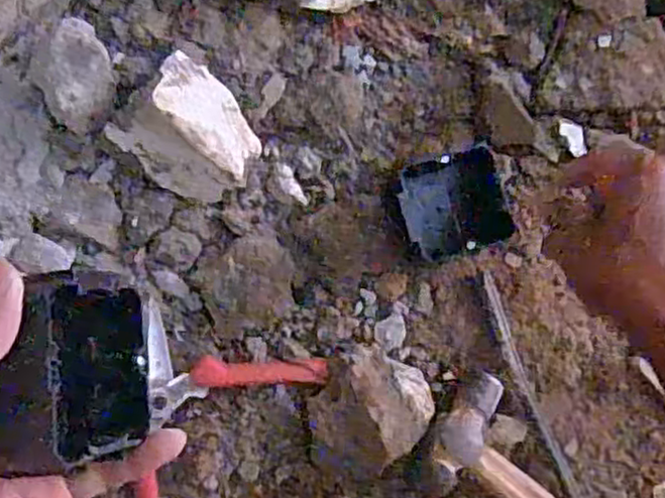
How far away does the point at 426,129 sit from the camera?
1.708 feet

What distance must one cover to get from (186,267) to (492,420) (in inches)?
9.32

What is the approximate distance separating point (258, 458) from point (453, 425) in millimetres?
132

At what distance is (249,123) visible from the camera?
1.630ft

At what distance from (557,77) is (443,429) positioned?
10.27 inches

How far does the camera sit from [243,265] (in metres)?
0.488

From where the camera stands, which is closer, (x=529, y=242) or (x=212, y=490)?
(x=212, y=490)

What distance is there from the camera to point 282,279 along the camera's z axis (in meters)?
0.495

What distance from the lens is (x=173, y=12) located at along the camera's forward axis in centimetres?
47.4

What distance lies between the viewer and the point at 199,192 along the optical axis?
47.7 centimetres

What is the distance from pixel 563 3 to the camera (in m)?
0.523

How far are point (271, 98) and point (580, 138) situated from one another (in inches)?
8.71

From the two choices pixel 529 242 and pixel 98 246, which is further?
pixel 529 242

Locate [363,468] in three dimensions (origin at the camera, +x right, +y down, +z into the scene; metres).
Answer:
(0.021, 0.148, 0.493)

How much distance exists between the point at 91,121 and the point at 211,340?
0.165m

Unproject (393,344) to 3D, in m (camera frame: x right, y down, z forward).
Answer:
(0.042, 0.067, 0.508)

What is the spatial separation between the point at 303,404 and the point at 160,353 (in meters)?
0.103

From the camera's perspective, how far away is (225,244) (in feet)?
1.594

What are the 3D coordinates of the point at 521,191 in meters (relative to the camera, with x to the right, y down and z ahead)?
(0.136, -0.042, 0.526)

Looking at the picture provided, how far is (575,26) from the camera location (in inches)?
20.55
